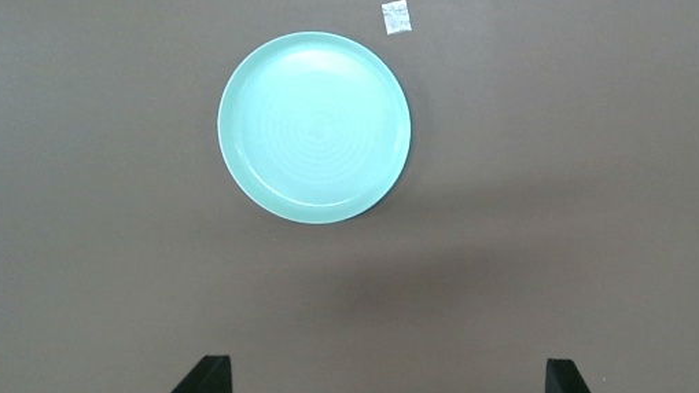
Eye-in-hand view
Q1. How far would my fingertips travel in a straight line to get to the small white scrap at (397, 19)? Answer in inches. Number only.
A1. 16.0

